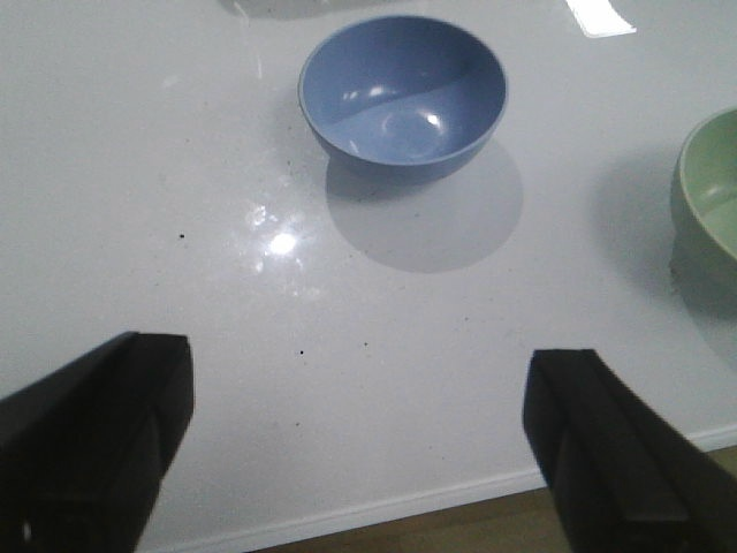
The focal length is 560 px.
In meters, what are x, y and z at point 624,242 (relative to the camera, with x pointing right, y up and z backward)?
(0.164, 0.005, -0.365)

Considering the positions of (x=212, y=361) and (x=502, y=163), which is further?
(x=502, y=163)

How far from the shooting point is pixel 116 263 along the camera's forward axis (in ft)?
1.205

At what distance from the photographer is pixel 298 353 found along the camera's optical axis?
1.097 feet

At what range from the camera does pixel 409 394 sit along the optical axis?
1.054 ft

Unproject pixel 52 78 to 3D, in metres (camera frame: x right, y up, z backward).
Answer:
(-0.253, 0.137, -0.454)

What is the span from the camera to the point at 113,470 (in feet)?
0.241

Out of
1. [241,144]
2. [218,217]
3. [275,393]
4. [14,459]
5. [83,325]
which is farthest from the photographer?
[241,144]

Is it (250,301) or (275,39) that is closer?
(250,301)

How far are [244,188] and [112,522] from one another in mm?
337

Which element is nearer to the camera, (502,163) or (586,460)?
(586,460)

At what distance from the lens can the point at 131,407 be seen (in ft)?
0.280

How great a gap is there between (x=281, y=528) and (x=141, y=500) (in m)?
0.235

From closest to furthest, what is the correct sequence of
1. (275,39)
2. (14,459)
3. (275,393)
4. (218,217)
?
(14,459), (275,393), (218,217), (275,39)

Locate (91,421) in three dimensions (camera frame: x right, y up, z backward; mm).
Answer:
(-40, -24, -82)

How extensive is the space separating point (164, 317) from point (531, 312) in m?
0.224

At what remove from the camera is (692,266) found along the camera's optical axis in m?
0.354

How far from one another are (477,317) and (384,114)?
0.171m

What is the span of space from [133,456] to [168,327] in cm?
28.1

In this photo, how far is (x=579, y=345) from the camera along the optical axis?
1.092 ft

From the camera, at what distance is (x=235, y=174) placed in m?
0.401

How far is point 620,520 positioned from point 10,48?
559 millimetres

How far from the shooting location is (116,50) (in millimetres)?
469
